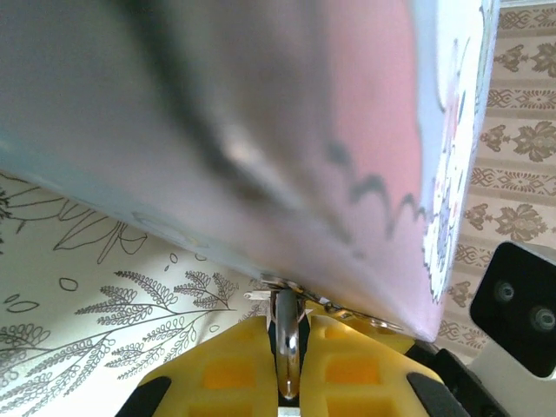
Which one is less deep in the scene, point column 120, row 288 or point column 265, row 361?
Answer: point column 265, row 361
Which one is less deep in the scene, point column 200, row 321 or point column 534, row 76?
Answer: point column 200, row 321
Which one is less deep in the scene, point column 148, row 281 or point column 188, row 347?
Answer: point column 148, row 281
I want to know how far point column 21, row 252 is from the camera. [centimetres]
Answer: 7.5 cm
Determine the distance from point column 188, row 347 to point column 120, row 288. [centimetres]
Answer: 4.5 cm
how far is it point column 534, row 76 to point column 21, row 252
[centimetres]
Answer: 73.6 cm
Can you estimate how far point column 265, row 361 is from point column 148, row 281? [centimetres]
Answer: 5.7 cm
